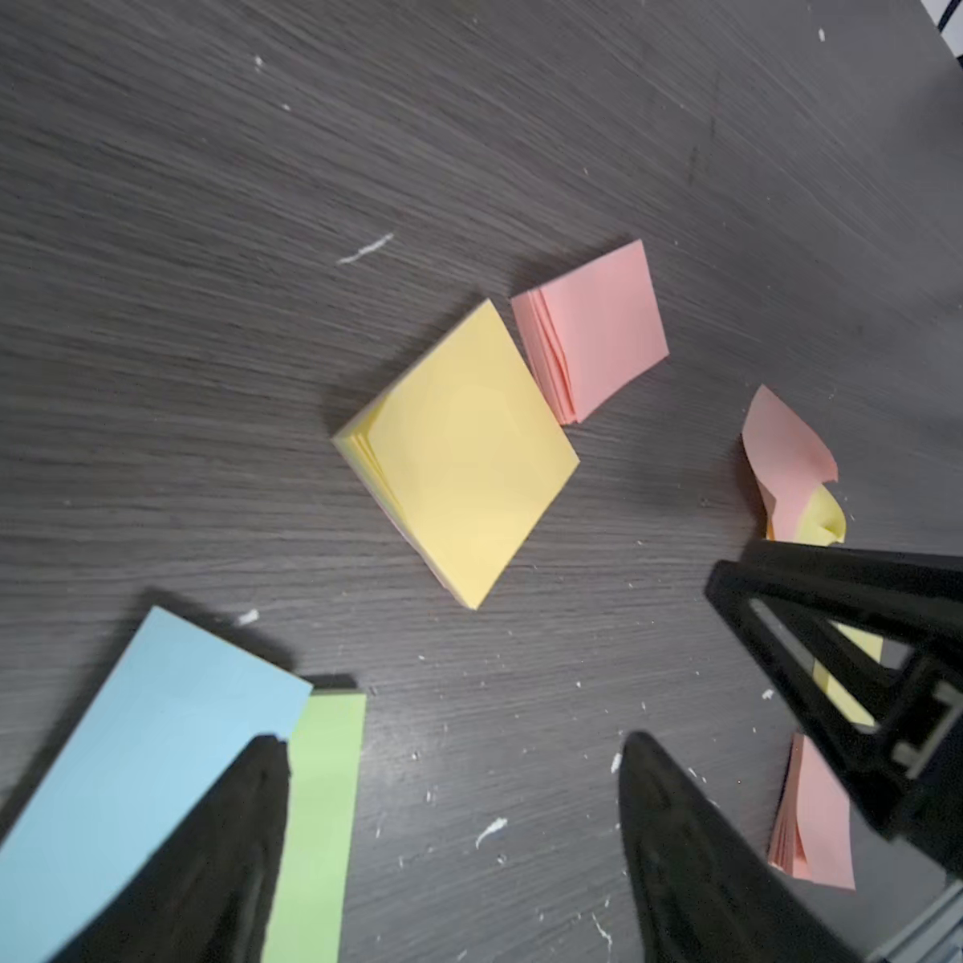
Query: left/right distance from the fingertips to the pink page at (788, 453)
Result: Right: 20.1 cm
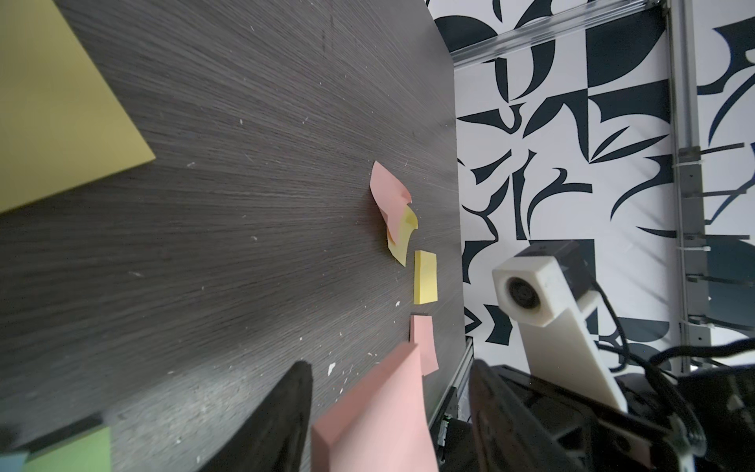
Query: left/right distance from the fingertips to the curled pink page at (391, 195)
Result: Right: 0.9 cm
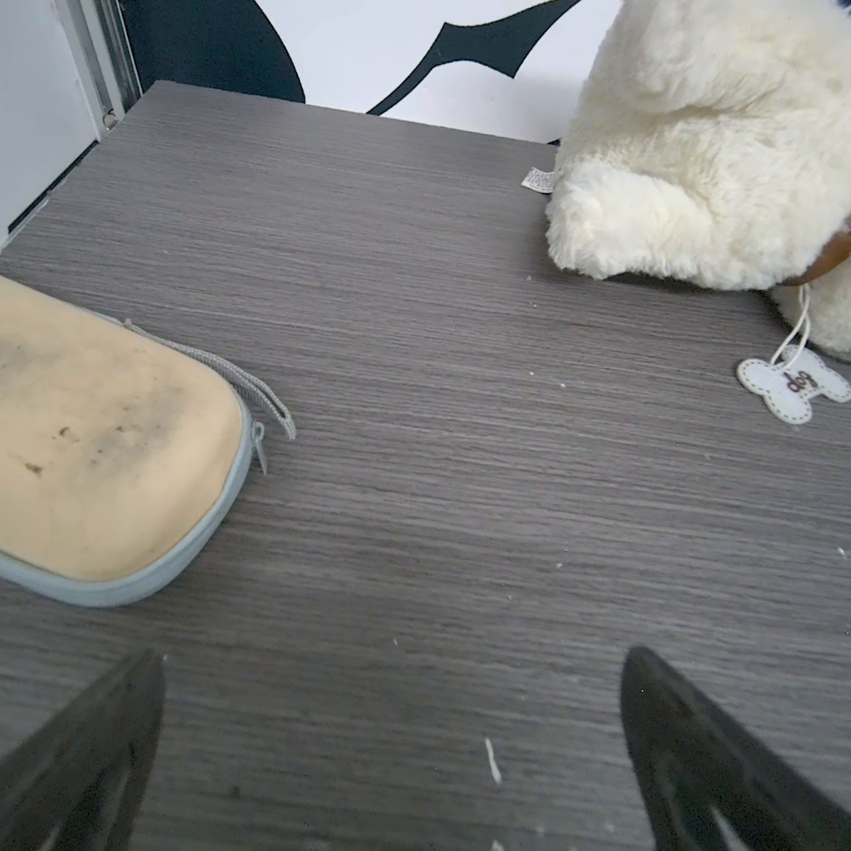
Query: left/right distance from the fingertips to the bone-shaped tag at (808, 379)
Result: Right: 21.0 cm
